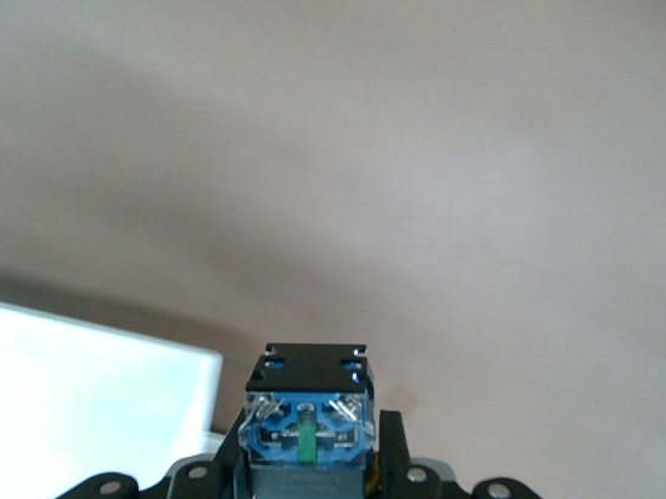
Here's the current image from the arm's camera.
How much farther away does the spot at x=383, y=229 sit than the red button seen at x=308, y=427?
0.283 m
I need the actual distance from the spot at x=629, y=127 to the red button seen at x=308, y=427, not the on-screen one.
0.396 m
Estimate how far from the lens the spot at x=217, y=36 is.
0.411 m
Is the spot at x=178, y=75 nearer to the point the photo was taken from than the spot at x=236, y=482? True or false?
False
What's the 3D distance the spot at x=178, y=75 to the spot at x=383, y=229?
0.224 m
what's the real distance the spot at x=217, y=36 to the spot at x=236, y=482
0.386 m
